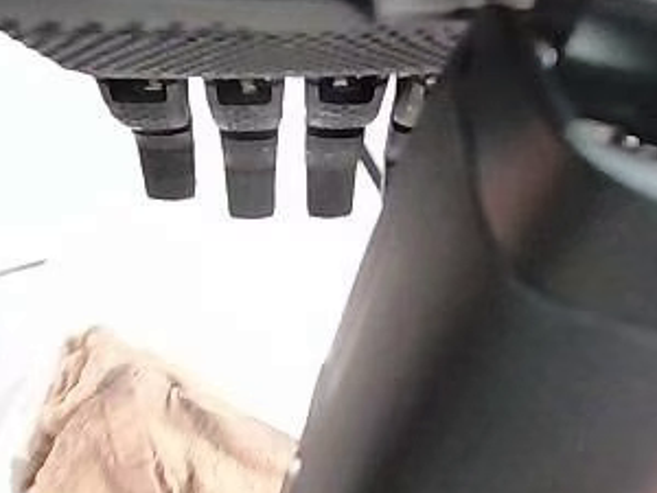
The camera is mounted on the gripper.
<question>Camera distance of the surface at [189, 18]?
A: 15.7 centimeters B: 10.3 centimeters C: 6.8 centimeters</question>
<answer>C</answer>
<question>Order the surface at [421, 23] and the surface at [261, 119] by distance to the camera: which is closest?
A: the surface at [421, 23] B: the surface at [261, 119]</question>
<answer>A</answer>
<question>What's the as-the-crow-flies distance from the surface at [428, 99] to the surface at [22, 1]?
A: 3.0 centimeters B: 2.1 centimeters C: 4.2 centimeters</question>
<answer>C</answer>
<question>How far does the surface at [428, 99] lie from the point of view of this shot?
A: 7.2 centimeters B: 11.6 centimeters</question>
<answer>A</answer>
<question>How far off is the surface at [388, 428] from whoever took this picture?
A: 7.3 centimeters B: 15.3 centimeters C: 66.9 centimeters D: 32.0 centimeters</question>
<answer>A</answer>
<question>Estimate the distance between the camera and the surface at [22, 1].
A: 6.2 centimeters B: 2.2 centimeters C: 3.7 centimeters D: 10.6 centimeters</question>
<answer>A</answer>
<question>What distance is the surface at [388, 18] from the camera at?
A: 11.6 centimeters B: 6.7 centimeters</question>
<answer>B</answer>
